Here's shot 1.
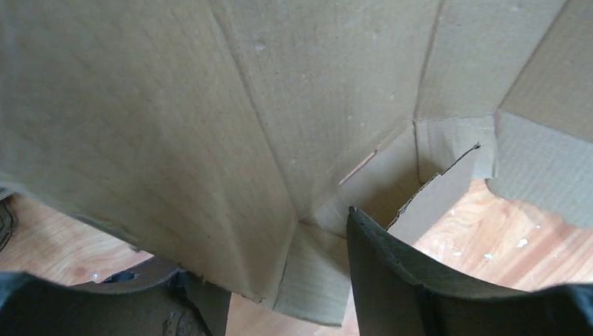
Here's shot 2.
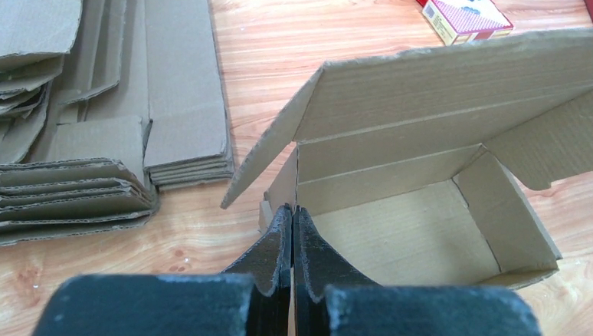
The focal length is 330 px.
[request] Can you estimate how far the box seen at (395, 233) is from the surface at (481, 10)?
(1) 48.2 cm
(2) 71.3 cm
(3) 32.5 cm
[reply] 3
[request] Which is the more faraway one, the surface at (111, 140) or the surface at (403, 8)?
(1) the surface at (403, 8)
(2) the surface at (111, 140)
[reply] 1
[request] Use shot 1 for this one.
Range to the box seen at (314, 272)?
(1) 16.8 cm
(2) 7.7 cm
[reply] 1
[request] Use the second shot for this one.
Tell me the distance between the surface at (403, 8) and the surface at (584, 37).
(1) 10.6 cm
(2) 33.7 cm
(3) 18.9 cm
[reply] 2
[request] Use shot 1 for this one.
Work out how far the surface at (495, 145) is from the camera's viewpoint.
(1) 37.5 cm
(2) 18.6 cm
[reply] 2
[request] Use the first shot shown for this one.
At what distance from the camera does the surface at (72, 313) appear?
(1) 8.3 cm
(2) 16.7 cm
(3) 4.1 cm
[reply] 3
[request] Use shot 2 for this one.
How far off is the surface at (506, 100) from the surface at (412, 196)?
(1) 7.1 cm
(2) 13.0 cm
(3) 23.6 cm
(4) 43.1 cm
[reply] 2
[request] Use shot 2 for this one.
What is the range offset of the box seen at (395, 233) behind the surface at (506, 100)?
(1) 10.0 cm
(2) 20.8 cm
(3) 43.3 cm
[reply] 1
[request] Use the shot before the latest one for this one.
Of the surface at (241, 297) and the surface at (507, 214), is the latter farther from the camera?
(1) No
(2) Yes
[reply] 2
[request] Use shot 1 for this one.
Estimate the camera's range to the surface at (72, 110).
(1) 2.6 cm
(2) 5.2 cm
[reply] 2
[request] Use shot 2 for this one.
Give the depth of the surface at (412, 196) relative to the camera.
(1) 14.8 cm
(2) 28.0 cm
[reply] 2
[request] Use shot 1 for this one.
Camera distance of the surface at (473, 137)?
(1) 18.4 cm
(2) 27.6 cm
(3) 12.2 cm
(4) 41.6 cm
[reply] 1
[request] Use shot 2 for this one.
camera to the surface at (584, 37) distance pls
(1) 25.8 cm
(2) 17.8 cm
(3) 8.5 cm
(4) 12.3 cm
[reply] 4
